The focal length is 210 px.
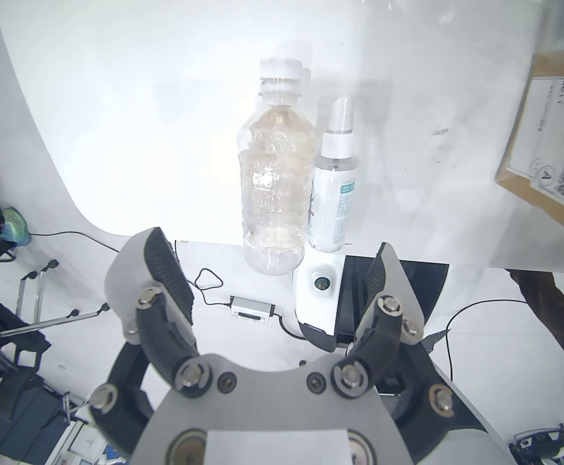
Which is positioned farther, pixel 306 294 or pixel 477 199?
pixel 306 294

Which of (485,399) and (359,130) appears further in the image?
(485,399)

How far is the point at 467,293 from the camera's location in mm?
640

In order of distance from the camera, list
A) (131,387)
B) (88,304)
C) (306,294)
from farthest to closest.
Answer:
(88,304)
(306,294)
(131,387)

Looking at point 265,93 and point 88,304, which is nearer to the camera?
point 265,93

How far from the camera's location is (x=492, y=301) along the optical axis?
1.11 meters

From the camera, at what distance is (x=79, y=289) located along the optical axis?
153.3 centimetres

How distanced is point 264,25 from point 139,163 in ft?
0.61

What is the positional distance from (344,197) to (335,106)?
0.07m

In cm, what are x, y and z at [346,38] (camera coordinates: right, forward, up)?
(5.5, 15.1, 14.9)

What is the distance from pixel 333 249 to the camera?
8.75 inches

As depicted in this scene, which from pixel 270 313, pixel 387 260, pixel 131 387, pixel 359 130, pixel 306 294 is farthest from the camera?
pixel 270 313

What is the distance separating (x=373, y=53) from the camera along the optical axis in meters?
0.15

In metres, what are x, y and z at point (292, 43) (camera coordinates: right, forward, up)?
(0.014, 0.158, 0.150)

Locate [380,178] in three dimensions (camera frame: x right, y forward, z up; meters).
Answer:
(0.107, 0.210, 0.056)

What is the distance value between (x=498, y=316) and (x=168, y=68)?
188.4 centimetres

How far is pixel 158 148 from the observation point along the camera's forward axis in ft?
0.73

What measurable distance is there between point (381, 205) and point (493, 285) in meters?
1.33

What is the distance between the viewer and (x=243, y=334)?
1.51 meters

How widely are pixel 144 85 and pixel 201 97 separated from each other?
57 millimetres

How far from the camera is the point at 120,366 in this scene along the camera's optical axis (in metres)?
0.07

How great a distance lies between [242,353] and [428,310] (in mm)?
1422

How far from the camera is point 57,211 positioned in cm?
114.2
